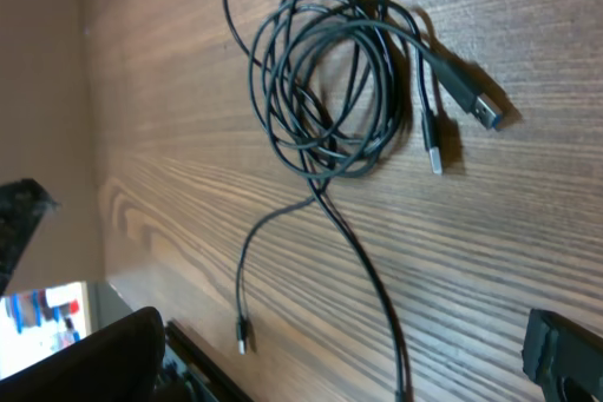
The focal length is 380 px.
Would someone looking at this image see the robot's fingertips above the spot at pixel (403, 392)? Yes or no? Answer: Yes
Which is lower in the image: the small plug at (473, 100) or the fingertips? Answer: The fingertips
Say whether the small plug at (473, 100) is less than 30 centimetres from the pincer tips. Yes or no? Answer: Yes
